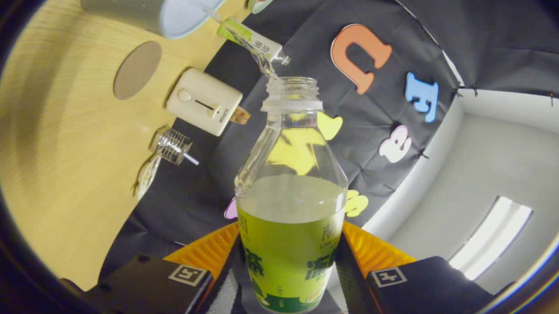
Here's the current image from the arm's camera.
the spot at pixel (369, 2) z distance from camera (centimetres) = 56.3
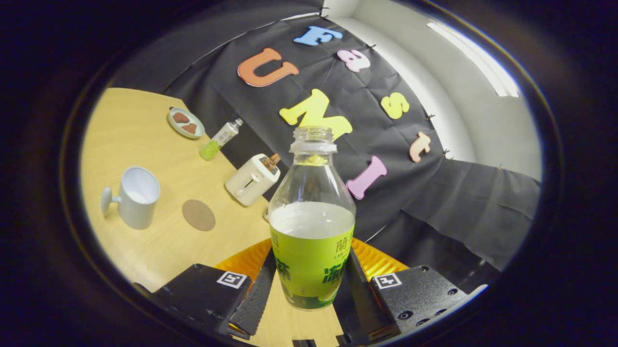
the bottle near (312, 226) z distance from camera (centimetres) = 8.3
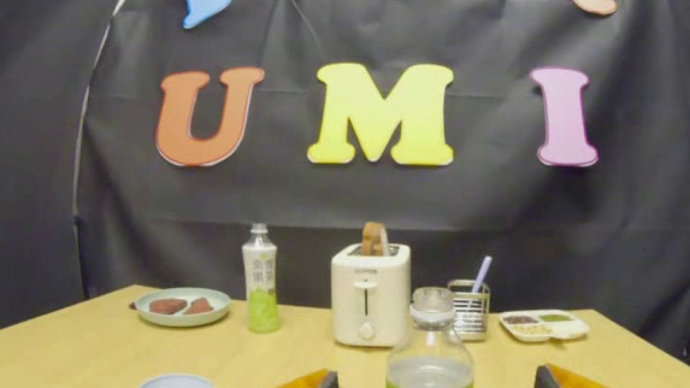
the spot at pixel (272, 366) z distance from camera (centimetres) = 49.3
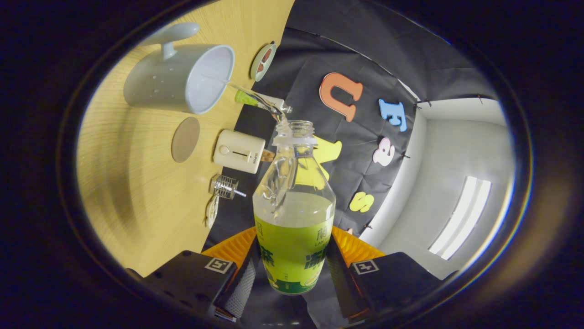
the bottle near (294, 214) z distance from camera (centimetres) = 8.8
